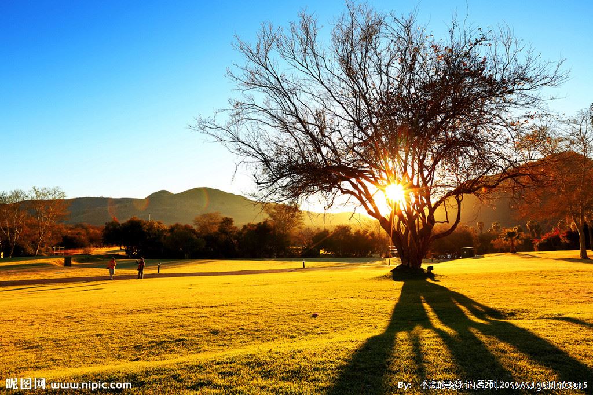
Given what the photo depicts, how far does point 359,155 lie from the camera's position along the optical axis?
58.1ft

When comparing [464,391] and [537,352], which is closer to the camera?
[464,391]

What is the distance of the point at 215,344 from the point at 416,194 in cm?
1355

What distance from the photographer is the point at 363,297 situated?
13227 mm

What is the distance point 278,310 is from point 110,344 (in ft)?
14.6

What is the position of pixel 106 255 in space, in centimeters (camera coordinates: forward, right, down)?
(5741, -2820, 857)

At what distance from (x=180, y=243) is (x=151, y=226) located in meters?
6.44

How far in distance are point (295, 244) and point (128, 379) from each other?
209 feet

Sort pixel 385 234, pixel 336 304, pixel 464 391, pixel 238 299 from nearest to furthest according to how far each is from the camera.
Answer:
pixel 464 391 → pixel 336 304 → pixel 238 299 → pixel 385 234

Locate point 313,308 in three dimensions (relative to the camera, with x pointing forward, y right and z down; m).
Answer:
(11.00, 0.49, 3.16)

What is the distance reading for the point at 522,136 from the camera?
16312mm

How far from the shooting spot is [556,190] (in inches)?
1052

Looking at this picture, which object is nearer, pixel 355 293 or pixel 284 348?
pixel 284 348

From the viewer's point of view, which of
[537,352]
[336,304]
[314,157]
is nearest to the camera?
[537,352]

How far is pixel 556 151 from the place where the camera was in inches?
1240

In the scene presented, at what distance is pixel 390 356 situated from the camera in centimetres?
567

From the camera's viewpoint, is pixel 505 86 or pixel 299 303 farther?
pixel 505 86

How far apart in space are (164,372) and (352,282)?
44.9 feet

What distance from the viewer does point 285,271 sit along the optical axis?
33500mm

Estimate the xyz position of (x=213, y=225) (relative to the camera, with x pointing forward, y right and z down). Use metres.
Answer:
(77.88, -16.65, 5.67)

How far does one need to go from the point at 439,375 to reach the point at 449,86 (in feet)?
39.5

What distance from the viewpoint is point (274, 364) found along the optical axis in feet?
18.1

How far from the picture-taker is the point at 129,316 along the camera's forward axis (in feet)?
35.4
